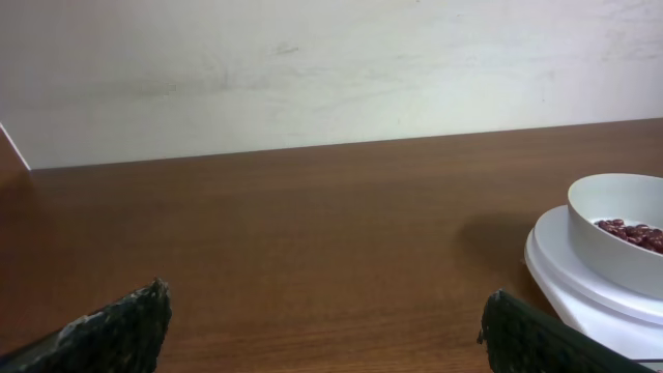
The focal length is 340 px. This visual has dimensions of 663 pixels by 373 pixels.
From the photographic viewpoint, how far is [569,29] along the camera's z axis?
54.3cm

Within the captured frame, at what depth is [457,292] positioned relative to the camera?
12.09 inches

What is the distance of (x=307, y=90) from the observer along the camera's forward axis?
576 mm

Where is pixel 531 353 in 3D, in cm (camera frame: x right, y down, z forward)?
(4.6, 3.8, 7.7)

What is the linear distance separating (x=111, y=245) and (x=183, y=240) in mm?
90

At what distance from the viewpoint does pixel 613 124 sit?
2.011ft

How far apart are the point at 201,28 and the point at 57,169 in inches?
15.25

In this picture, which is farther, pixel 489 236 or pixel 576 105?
pixel 576 105

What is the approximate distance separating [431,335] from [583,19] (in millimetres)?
573

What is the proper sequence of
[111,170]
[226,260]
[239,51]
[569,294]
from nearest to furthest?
[569,294] → [226,260] → [239,51] → [111,170]

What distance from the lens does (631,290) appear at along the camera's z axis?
0.242 m

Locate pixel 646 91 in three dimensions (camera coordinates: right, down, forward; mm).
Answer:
(563, -171, 597)

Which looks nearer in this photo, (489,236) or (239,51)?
(489,236)

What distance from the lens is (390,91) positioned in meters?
0.582

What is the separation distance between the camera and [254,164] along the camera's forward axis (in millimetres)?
577

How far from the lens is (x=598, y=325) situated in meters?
0.242

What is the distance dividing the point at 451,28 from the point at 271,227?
42.1 centimetres
